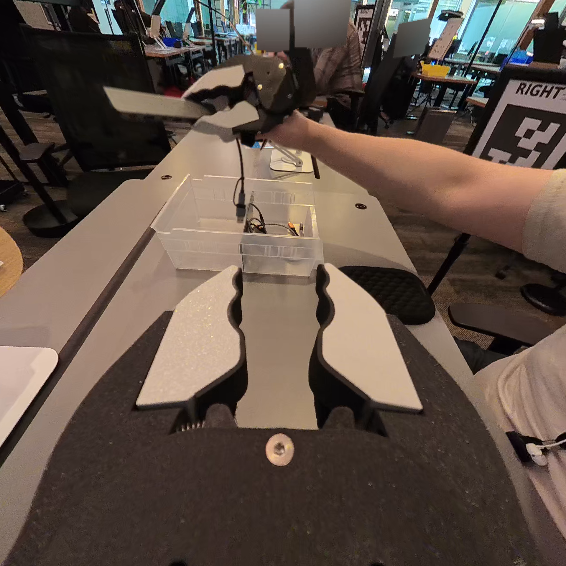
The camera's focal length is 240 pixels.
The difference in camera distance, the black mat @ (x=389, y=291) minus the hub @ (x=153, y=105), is 16 cm.
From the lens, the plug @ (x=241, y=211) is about 50 cm away.
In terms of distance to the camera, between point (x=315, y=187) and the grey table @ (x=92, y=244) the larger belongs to point (x=315, y=187).
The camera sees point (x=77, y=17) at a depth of 219 cm.
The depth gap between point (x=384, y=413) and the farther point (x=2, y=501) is 17 cm.
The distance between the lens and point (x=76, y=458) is 5 cm.
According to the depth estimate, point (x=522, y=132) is 58 cm from the camera.
